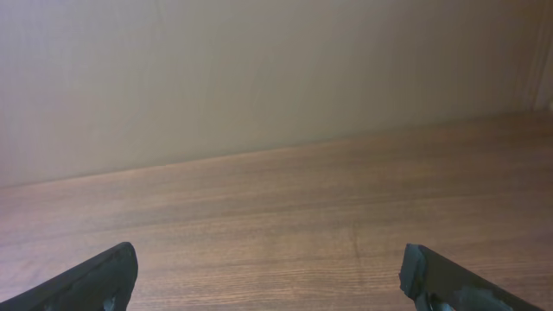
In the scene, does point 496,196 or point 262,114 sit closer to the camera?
point 496,196

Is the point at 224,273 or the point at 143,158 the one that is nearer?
the point at 224,273

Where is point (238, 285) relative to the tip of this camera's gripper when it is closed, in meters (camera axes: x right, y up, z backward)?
(-0.040, -0.113, -0.221)

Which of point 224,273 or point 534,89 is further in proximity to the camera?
point 534,89

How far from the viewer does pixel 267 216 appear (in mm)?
420

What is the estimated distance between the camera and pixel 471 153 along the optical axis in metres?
0.477

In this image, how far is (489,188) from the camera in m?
0.387

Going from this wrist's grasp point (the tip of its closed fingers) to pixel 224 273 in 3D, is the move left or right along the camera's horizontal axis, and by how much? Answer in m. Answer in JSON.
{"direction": "left", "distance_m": 0.059}

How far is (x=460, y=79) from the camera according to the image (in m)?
0.564

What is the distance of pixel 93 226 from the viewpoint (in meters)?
0.478

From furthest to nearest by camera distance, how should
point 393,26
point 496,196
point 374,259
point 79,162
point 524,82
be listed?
point 79,162 → point 524,82 → point 393,26 → point 496,196 → point 374,259

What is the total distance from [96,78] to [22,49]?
0.152 meters

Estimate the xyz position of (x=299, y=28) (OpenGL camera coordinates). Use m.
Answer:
(0.049, 0.241, -0.535)

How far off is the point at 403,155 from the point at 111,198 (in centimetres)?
57.2

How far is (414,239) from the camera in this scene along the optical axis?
0.330 meters

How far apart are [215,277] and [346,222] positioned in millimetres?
181

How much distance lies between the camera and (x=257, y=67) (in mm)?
572

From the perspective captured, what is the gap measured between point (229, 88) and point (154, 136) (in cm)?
21.6

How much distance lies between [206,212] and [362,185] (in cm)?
25.5

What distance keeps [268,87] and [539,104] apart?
56.5 cm

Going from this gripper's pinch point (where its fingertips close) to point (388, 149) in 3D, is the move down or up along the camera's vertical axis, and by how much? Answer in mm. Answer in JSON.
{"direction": "up", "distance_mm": 44}

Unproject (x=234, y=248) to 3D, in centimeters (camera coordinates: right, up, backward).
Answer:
(-5.2, -12.4, -37.1)

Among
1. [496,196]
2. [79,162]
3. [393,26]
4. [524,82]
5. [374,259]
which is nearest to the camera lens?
[374,259]

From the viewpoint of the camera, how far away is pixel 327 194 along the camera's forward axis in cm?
44.3

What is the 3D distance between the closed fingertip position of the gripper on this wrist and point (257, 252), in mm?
278

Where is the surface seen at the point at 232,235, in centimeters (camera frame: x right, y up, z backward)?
(-5.9, -11.4, -39.5)

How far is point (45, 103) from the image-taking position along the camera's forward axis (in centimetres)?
62.3
